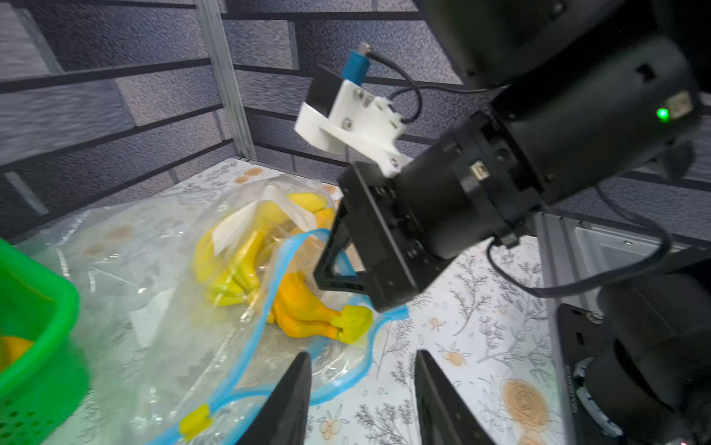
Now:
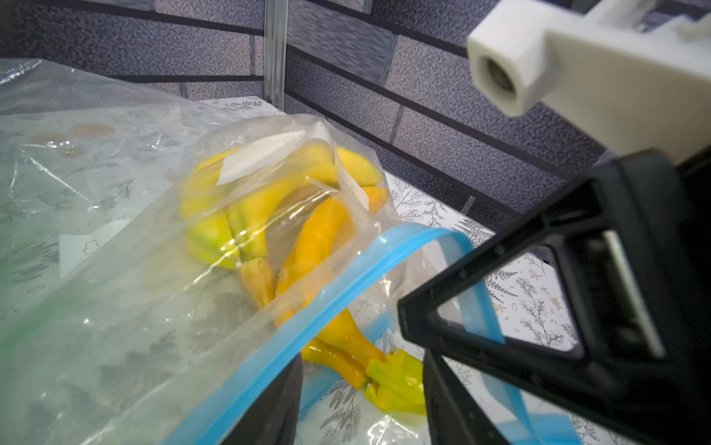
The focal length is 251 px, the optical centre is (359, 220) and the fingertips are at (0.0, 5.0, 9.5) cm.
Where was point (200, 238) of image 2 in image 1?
[217, 290]
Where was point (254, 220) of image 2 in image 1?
[246, 267]
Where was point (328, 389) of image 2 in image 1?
[322, 349]
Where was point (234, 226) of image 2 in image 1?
[235, 276]
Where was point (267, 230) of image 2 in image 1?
[257, 270]
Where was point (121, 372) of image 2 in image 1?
[189, 378]
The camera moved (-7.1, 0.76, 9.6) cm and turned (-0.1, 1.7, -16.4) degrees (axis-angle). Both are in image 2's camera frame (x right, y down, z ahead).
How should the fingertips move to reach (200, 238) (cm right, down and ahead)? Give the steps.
Same point in image 1: (217, 290)
Lens distortion: small, but non-square pixels can throw off triangulation
Depth by eye ≈ 18.4 cm
Right of the camera = (x - centre x) × depth / focal length = (200 - 359) × 18.4 / 251 = -11.7 cm
Down from the camera = (y - centre y) × depth / focal length = (238 - 220) × 18.4 / 251 = 1.3 cm
Offset = (right, down, depth) - fingertips = (-11.7, 1.3, 18.4) - (0.0, 5.0, 9.5) = (-11.7, -3.7, 8.9) cm
Between the fingers? no
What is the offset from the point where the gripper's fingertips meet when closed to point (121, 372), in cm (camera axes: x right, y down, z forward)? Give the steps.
Same point in image 1: (189, 378)
Lens distortion: small, but non-square pixels can throw off triangulation
Depth by eye ≈ 15.0 cm
Right of the camera ≈ -14.3 cm
Down from the camera ≈ 8.6 cm
Offset = (right, down, depth) - fingertips = (-14.3, 8.6, 15.0) - (0.0, 5.0, 9.5) = (-14.3, 3.6, 5.5) cm
Between the fingers? no
